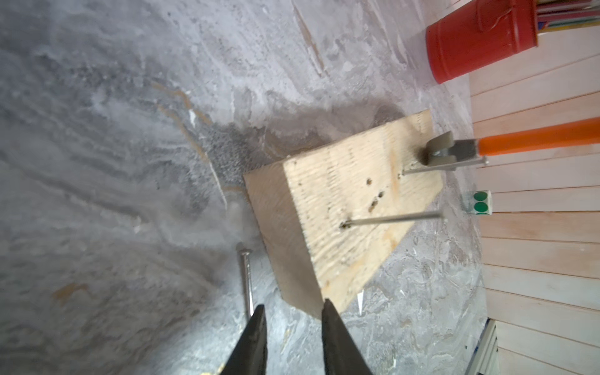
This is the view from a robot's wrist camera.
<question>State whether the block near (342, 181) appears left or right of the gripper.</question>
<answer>Right.</answer>
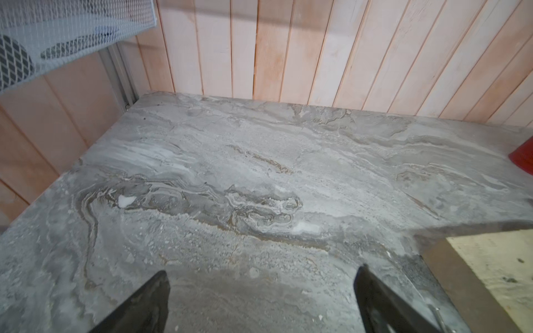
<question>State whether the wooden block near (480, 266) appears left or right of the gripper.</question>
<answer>Right.</answer>
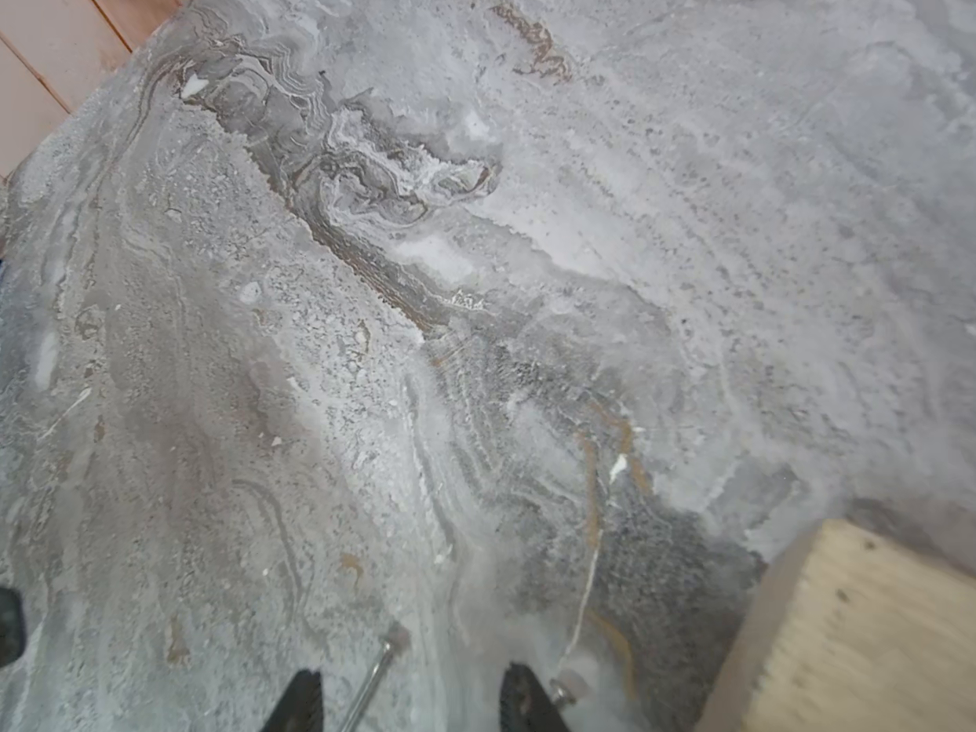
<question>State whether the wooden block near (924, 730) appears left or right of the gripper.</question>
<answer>Right.</answer>
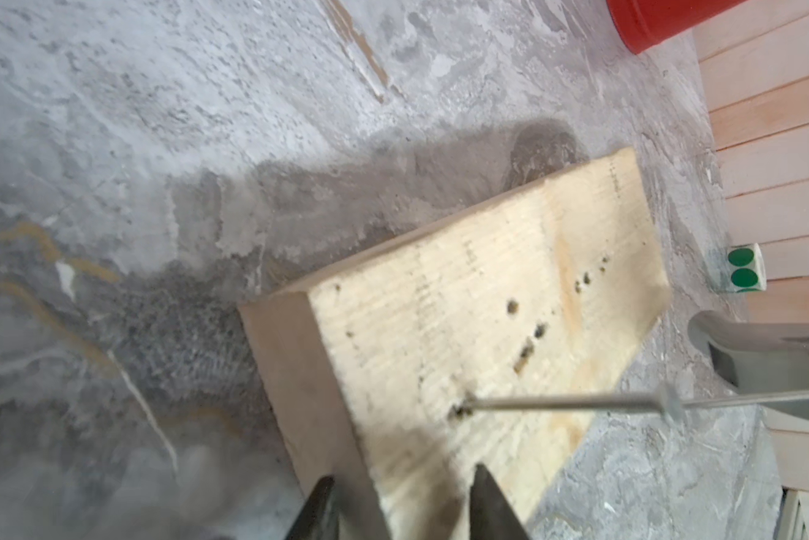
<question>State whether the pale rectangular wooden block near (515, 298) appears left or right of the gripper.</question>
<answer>Right.</answer>
